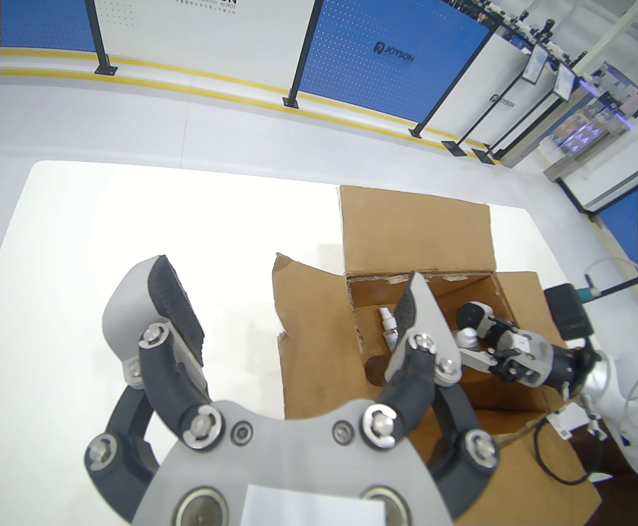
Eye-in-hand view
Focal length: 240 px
depth of the spot at [219, 12] (m) = 1.54
the spot at [226, 210] depth from viewpoint (m) = 0.48
the spot at [96, 58] range from camera (m) = 1.63
depth of the spot at [437, 173] (m) = 2.45
distance between the spot at [262, 120] and the spot at [545, 195] (m) = 4.05
the spot at [437, 173] distance from the spot at [226, 210] (m) = 2.67
measured depth of the spot at [293, 394] (m) = 0.18
